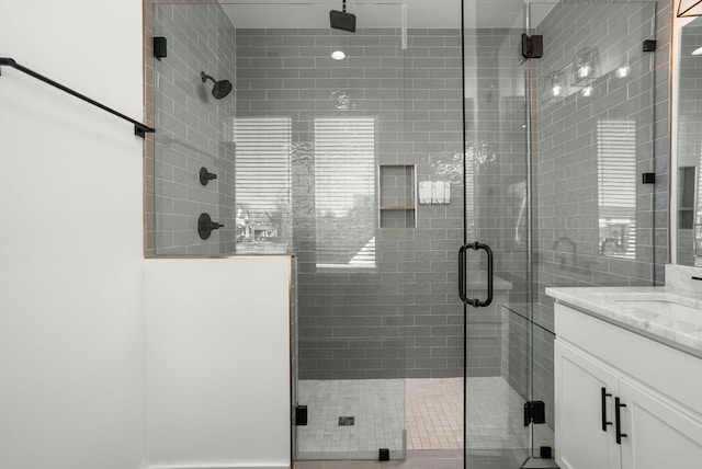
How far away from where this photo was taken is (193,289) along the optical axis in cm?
193

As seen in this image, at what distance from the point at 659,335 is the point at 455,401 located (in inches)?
71.3

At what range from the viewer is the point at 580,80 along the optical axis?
2.07 metres

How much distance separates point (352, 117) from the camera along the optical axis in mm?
2066

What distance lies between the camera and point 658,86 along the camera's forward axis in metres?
1.89

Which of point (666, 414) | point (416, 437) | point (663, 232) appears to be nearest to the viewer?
point (666, 414)

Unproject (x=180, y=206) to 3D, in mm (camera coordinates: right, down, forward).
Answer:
(-867, -142, 2000)

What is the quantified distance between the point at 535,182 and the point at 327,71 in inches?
48.4

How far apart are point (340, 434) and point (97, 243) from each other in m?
1.49

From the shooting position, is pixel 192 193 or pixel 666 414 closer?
pixel 666 414

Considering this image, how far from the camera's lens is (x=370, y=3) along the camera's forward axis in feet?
6.75

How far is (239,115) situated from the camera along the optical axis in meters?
2.05

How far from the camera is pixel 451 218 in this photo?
3.25 m

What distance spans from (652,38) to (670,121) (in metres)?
0.44

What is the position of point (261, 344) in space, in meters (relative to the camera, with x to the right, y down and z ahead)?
(-0.44, 0.54, 1.93)

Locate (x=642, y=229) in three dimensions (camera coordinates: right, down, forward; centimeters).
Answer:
(145, -2, 196)

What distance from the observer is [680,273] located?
5.72 ft

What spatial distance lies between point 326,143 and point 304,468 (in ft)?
5.47

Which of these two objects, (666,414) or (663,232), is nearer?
(666,414)

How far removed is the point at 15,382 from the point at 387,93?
1904 mm

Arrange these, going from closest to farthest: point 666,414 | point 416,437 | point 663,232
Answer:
point 666,414
point 663,232
point 416,437

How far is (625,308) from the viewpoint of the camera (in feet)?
4.50

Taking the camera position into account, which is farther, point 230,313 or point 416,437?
point 416,437
